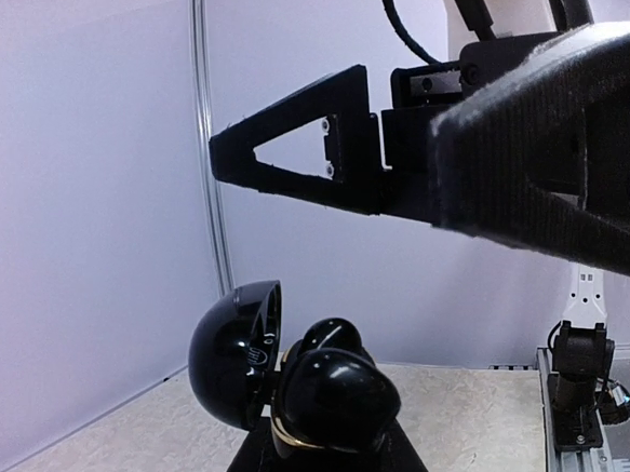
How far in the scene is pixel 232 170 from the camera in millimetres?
130

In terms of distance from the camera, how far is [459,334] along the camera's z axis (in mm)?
721

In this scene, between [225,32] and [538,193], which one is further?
[225,32]

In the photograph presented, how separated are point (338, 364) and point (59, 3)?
825 mm

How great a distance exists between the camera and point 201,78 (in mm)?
884

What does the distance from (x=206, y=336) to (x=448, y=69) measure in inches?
5.21

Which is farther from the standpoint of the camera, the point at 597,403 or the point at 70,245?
the point at 70,245

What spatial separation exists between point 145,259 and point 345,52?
0.601m

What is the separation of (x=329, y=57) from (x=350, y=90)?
0.677 meters

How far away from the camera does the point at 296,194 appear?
148 millimetres

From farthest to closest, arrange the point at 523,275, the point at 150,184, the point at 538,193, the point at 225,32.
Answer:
the point at 225,32, the point at 150,184, the point at 523,275, the point at 538,193

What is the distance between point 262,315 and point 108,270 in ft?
2.273

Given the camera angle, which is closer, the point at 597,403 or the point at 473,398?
the point at 597,403

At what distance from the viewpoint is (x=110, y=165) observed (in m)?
0.675

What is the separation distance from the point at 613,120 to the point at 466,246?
0.660 meters

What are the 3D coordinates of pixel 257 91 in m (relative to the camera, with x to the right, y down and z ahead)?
(-0.133, -0.335, 0.836)

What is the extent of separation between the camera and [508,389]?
544 mm

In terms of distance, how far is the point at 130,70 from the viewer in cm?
70.5

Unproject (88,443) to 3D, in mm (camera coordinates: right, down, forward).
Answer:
(-376, 340, 487)

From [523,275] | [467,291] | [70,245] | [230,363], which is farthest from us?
[467,291]

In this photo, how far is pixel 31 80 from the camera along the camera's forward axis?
50.5cm

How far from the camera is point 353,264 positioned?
803 millimetres

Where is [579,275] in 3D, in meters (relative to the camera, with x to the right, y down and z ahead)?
(0.334, 0.049, 0.400)
